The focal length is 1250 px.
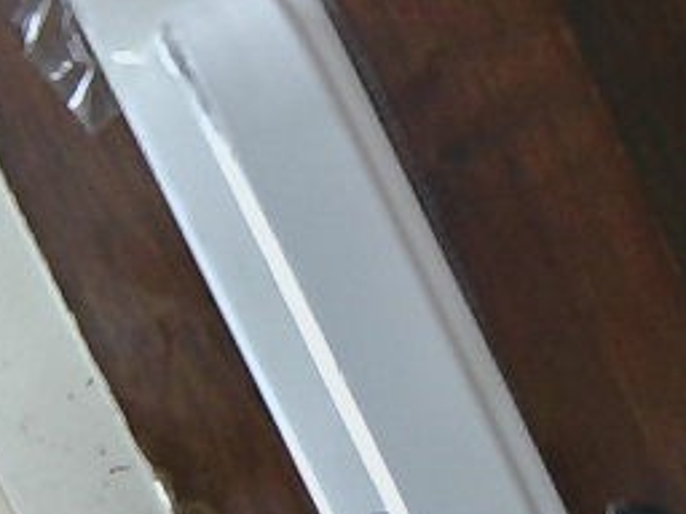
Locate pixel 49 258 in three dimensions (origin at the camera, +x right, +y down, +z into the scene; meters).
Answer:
(-0.058, 0.000, 0.255)

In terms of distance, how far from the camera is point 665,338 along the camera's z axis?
0.854 ft

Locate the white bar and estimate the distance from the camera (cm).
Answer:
[333,228], 14.7 cm

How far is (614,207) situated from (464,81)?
4.1cm

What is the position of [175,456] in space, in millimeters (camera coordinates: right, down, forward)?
(-33, 40, 256)

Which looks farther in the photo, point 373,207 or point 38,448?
point 38,448

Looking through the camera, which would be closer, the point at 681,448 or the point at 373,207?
the point at 373,207

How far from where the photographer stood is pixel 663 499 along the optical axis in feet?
0.852

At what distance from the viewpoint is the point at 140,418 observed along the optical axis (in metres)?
0.256

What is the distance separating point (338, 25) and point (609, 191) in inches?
2.60

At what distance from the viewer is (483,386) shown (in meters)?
0.149

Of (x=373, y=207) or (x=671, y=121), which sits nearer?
(x=373, y=207)

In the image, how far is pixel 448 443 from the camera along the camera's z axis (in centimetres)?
14.7

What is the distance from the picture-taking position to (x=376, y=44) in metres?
0.258

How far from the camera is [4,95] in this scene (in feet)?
0.836

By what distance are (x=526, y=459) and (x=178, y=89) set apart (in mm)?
62

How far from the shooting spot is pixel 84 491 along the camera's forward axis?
0.851 feet

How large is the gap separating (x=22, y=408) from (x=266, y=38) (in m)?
0.138
